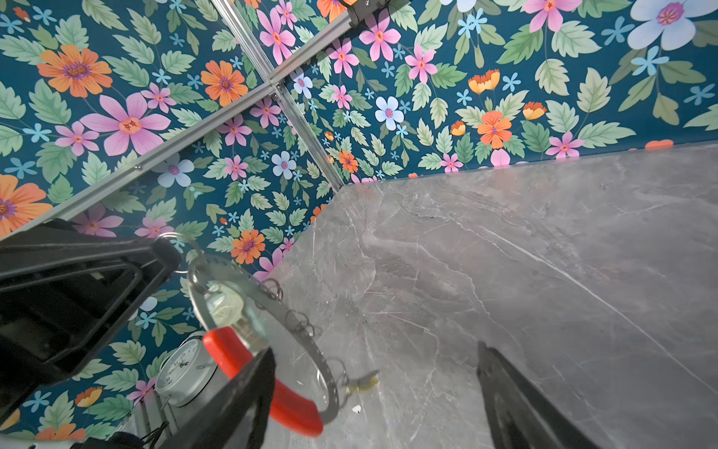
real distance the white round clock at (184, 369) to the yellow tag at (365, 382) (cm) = 40.6
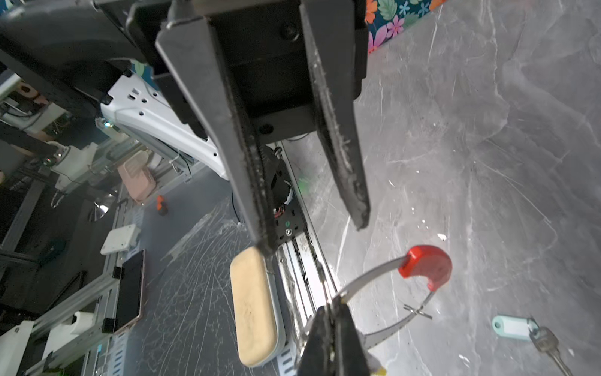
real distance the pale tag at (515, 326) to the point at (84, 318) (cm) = 88.1
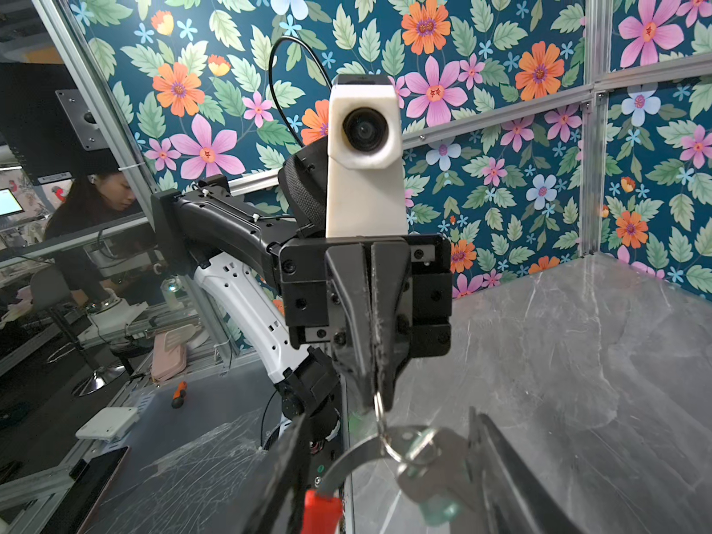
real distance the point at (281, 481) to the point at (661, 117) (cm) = 84.4
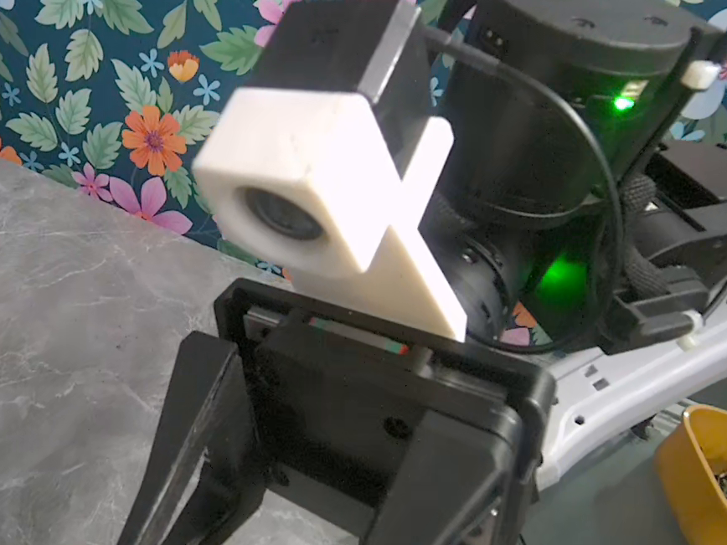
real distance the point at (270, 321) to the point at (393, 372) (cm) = 4.5
